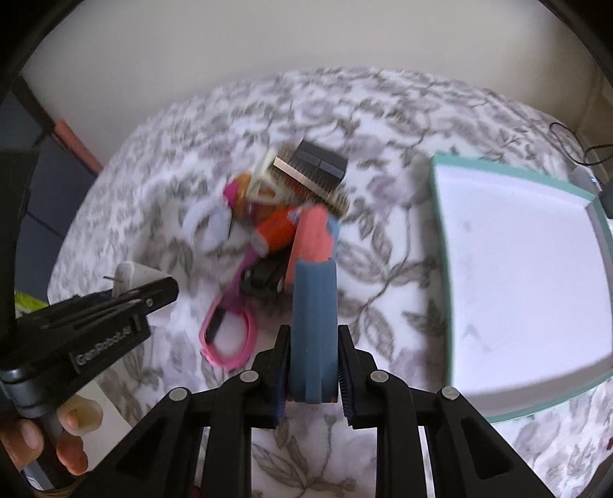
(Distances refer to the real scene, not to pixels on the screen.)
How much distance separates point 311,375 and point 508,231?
0.733 ft

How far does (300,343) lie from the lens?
93mm

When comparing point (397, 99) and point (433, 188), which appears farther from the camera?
point (397, 99)

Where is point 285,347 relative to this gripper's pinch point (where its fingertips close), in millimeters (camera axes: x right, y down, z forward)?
(-12, -4, -33)

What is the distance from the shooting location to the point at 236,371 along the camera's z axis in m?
0.18

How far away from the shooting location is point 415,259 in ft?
0.61

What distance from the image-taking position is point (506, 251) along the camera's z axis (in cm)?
16.3

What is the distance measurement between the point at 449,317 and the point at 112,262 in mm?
444

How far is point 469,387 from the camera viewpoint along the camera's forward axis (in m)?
0.14

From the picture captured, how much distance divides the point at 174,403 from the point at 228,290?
129mm

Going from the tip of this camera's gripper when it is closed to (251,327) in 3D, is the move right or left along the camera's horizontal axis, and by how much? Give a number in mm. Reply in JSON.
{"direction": "left", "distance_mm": 50}

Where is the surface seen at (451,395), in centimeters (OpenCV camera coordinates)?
(4.8, 4.3, 6.1)

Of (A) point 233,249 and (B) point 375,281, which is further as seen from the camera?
(A) point 233,249

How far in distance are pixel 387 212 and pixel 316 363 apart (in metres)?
0.16

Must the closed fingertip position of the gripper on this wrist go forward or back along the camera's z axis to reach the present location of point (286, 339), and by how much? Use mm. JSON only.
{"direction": "back", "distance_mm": 27}

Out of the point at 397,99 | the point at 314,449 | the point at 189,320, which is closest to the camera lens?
the point at 314,449

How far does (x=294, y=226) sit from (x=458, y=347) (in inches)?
6.43

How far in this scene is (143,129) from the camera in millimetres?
500

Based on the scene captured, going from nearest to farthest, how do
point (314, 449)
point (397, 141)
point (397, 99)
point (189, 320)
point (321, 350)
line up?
point (321, 350), point (314, 449), point (189, 320), point (397, 141), point (397, 99)

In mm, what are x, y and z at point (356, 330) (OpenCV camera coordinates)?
(35, 46, 175)

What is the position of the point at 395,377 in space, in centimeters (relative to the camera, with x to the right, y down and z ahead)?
(3.0, 3.8, 7.4)

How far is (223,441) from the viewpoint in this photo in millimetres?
46

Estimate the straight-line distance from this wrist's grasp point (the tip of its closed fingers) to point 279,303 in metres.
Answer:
0.07

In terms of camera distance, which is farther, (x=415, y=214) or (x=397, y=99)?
(x=397, y=99)

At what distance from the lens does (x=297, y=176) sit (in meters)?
0.19

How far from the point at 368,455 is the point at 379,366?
0.241 ft

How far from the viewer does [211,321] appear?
7.42 inches
